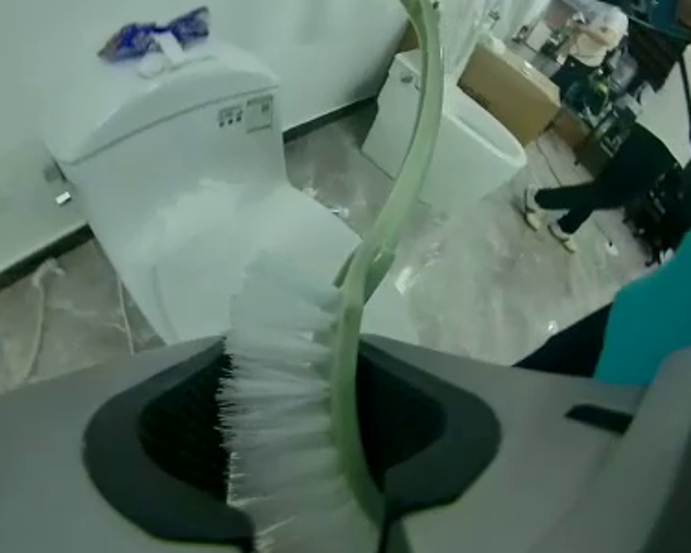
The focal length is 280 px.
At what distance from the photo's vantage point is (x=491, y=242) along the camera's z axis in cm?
139.5

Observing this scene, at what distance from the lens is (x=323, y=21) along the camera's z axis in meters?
0.640

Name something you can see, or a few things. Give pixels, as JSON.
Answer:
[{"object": "toilet brush", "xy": [424, 144]}, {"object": "white bristles", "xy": [277, 406]}]

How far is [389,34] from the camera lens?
95.5 cm

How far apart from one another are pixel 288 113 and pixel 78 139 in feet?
2.929

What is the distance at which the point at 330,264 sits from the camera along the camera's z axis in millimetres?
488

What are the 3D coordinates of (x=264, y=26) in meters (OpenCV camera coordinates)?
(-0.188, -0.649, 0.516)

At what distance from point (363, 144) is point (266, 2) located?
0.826 meters

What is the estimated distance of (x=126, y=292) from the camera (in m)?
0.676

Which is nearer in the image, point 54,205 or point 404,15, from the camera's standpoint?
point 54,205

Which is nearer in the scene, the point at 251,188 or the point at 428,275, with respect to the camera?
the point at 251,188

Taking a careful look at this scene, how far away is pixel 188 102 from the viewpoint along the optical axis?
0.282m

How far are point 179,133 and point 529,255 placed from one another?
1.748 metres

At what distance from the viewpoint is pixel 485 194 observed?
3.791 feet

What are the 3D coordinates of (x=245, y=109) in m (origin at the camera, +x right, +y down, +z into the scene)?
(-0.155, -0.267, 0.373)

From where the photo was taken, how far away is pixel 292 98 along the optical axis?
0.874 meters

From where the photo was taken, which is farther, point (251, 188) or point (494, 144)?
point (494, 144)

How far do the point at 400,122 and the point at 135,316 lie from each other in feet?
3.917
